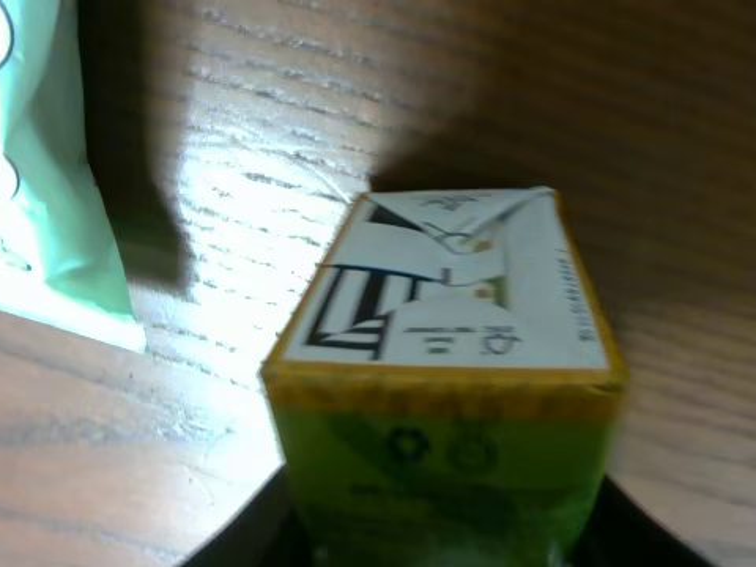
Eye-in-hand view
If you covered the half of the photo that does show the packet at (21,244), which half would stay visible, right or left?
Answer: Right
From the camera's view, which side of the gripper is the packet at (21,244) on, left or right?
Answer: Left
